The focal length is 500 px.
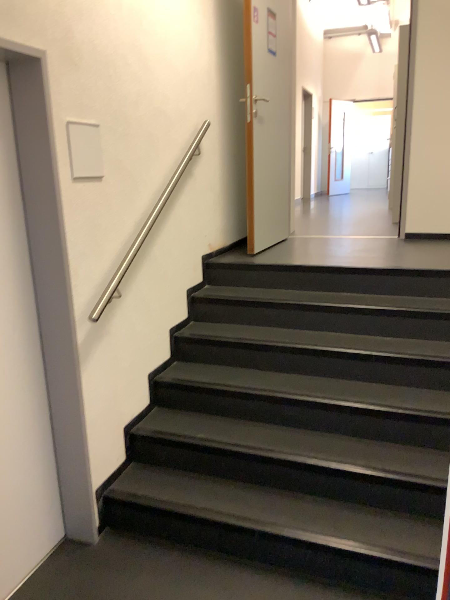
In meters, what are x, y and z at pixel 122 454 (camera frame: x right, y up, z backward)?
(-0.50, -0.80, -2.46)

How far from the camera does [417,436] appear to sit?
7.40 feet

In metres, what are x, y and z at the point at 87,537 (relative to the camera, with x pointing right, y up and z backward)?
(-0.60, -1.07, -2.20)

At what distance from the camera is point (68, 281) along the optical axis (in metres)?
2.00

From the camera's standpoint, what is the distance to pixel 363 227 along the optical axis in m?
4.30

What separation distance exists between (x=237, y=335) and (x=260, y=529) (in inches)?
42.8

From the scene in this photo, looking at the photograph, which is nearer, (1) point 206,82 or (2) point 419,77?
(1) point 206,82

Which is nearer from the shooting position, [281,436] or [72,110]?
[72,110]

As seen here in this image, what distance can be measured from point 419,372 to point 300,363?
1.97ft

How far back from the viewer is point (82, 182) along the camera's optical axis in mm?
2047

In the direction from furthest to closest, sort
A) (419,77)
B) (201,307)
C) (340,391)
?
(419,77)
(201,307)
(340,391)

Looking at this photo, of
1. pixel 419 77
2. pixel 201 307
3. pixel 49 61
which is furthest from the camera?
pixel 419 77

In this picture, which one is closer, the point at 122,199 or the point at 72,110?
the point at 72,110

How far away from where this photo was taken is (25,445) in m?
2.01

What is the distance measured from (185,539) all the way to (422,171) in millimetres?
3097

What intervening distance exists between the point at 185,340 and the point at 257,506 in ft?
3.47

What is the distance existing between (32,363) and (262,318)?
1.37 metres

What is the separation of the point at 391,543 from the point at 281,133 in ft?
8.73

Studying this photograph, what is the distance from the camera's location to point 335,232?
4168 mm

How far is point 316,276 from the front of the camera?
313 cm

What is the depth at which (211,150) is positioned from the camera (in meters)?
3.41

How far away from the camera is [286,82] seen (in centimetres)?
356

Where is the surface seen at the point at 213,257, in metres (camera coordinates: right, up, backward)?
(-0.07, 0.25, -3.48)
